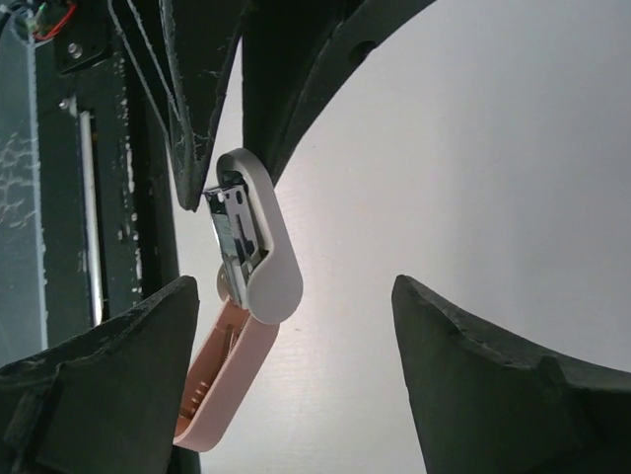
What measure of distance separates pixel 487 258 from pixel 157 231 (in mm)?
269

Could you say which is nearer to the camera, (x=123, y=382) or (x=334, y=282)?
(x=123, y=382)

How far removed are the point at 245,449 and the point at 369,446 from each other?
0.097 meters

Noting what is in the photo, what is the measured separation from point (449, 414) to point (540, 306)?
0.637 ft

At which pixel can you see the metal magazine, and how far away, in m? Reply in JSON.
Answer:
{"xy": [233, 232], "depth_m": 0.155}

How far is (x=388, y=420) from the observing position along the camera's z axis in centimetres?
28.5

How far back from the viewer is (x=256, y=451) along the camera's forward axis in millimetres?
317

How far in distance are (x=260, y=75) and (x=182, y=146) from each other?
0.035 metres

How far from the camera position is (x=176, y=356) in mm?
120

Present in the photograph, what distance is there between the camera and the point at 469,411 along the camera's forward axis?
0.086m

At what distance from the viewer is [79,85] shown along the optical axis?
41.4 cm

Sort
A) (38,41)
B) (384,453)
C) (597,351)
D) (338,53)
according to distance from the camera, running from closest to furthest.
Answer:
(338,53), (597,351), (384,453), (38,41)

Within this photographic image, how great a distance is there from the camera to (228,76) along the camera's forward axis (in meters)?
0.113

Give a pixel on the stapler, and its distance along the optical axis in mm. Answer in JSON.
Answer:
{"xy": [272, 262], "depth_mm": 159}

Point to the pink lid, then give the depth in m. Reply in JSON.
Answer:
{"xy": [223, 385], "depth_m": 0.157}

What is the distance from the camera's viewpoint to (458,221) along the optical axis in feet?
0.922

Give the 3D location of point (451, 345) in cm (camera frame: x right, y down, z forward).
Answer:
(3.0, 2.4, 9.5)

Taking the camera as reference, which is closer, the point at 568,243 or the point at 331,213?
the point at 568,243

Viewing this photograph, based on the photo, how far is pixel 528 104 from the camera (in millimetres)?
273

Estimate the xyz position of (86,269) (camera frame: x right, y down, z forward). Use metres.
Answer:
(-0.215, 0.030, 0.388)
